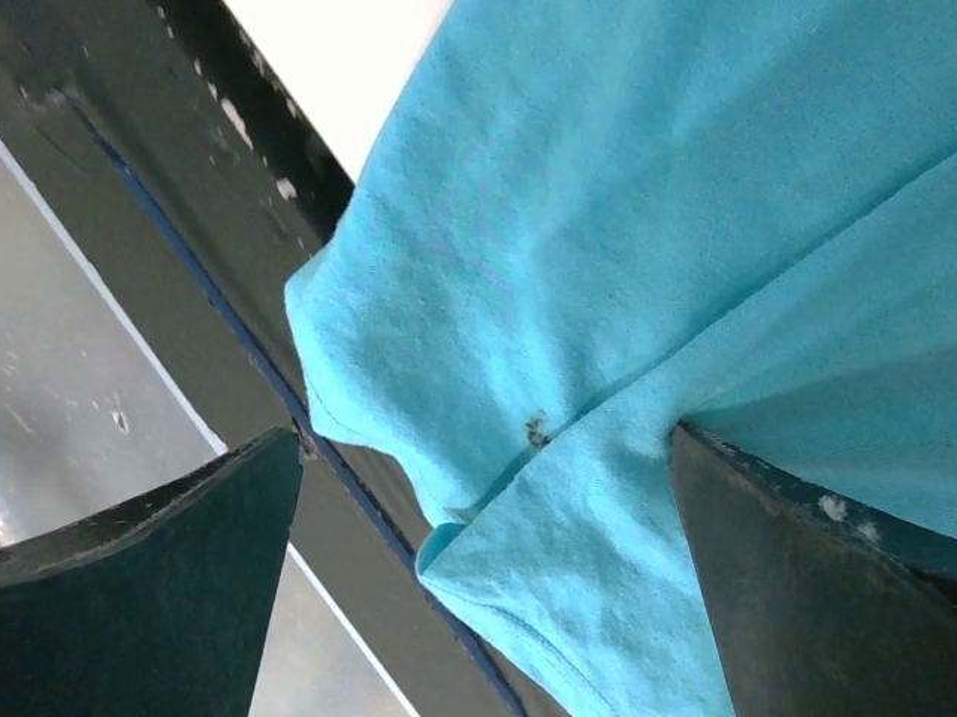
From where the picture was taken, the hem near x=567, y=448 is about 156 mm away.
